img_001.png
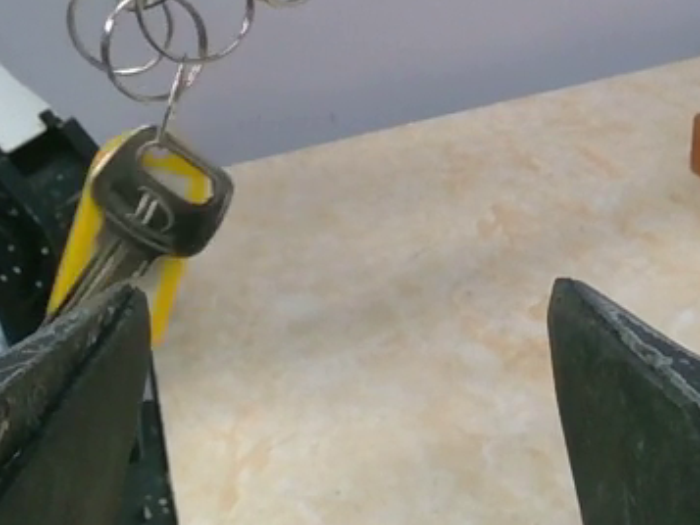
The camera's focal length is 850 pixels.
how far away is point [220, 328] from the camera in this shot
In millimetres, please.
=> 562 millimeters
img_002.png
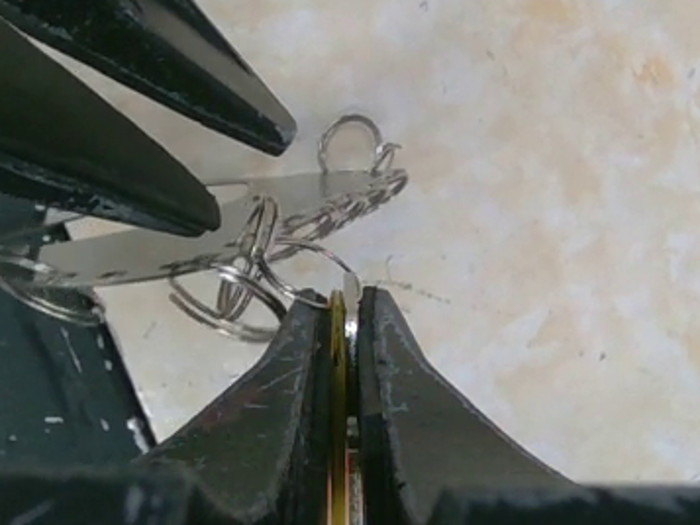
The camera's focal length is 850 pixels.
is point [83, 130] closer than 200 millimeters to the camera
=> yes
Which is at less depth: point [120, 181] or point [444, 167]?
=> point [120, 181]
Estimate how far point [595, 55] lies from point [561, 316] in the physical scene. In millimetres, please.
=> 94 millimeters
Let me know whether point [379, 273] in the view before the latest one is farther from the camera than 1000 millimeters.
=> no
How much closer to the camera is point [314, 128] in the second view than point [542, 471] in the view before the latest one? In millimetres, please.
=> 147 millimeters
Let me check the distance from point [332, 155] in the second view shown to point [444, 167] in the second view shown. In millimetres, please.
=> 39 millimeters
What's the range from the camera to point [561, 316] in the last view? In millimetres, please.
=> 307 millimeters
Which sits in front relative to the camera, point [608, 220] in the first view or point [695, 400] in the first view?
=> point [695, 400] in the first view
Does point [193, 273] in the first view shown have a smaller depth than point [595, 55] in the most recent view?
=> no
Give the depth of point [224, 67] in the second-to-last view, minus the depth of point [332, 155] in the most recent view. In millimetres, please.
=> 504 millimeters
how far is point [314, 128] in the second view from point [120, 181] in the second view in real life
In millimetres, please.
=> 145 millimeters
